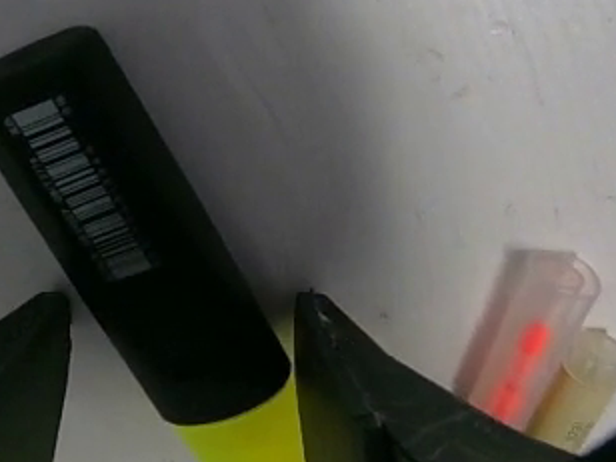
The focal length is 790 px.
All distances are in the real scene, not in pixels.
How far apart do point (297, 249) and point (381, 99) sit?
3.2cm

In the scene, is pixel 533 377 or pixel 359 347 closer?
pixel 359 347

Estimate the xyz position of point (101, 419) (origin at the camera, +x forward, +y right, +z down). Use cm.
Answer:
(16.4, -4.4, 4.0)

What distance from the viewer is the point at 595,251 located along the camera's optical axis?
0.148 m

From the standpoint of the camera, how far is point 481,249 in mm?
145

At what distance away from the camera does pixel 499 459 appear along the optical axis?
0.074 meters

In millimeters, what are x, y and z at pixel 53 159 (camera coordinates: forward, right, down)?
(111, -37, -10)

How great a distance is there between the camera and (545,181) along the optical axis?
13.7 cm

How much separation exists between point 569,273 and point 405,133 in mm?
40

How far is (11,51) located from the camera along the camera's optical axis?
11.2 cm

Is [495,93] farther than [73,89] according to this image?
Yes

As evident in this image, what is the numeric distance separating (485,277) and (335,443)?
0.062 meters

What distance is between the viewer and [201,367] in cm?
13.6

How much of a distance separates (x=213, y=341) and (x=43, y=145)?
0.045 meters

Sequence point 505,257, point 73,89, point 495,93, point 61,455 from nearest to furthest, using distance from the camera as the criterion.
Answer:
point 73,89
point 495,93
point 505,257
point 61,455

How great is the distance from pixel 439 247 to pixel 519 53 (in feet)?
0.123

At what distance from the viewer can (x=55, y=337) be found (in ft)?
0.425

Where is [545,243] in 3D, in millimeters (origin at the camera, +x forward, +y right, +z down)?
(146, 42, 2)

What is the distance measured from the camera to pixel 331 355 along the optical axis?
0.108 metres

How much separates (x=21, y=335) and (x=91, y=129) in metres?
0.033

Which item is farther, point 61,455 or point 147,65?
point 61,455

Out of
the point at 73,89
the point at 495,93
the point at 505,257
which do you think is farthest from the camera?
the point at 505,257

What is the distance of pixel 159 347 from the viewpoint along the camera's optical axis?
13.3cm
